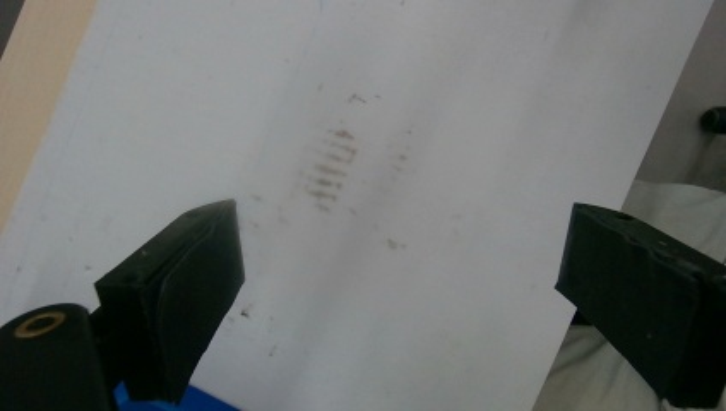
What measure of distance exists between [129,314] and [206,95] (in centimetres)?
31.6

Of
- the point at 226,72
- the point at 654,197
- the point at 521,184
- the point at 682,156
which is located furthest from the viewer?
the point at 682,156

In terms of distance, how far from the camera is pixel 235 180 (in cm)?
33.1

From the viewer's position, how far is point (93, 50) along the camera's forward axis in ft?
1.132

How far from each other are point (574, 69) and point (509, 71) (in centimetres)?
5.4

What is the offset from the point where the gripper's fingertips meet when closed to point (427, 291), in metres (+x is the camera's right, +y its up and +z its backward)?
(0.045, -0.066, -0.203)

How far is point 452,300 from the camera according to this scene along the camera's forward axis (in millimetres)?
315

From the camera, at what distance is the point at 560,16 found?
0.313 meters

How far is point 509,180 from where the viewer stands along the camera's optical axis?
1.028 feet

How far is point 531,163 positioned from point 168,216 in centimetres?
32.2

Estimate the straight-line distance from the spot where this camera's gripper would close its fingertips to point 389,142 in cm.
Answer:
21.7

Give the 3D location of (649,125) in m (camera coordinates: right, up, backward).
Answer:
(0.237, 0.066, -0.306)

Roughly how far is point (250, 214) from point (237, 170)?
42mm

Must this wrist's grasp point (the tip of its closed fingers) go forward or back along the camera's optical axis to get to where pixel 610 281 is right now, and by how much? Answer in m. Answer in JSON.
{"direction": "back", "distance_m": 0.035}

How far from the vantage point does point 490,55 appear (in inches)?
12.47

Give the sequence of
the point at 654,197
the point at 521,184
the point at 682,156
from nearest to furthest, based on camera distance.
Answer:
the point at 521,184, the point at 654,197, the point at 682,156

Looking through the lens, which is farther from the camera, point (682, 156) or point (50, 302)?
point (682, 156)

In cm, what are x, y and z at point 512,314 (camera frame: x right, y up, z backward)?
(12.5, -9.1, -31.1)

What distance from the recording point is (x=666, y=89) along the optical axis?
30.5 centimetres

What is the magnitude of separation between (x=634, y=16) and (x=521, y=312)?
26.5 cm

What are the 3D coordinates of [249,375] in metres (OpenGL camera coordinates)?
(-0.101, -0.150, -0.327)

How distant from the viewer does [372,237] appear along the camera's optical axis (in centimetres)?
32.1

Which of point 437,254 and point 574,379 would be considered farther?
point 574,379

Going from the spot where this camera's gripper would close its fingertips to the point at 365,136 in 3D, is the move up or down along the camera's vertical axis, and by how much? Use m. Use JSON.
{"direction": "up", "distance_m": 0.068}

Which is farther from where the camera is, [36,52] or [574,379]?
[574,379]

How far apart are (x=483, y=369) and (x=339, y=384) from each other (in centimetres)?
12.3

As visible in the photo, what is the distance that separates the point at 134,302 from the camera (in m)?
0.061
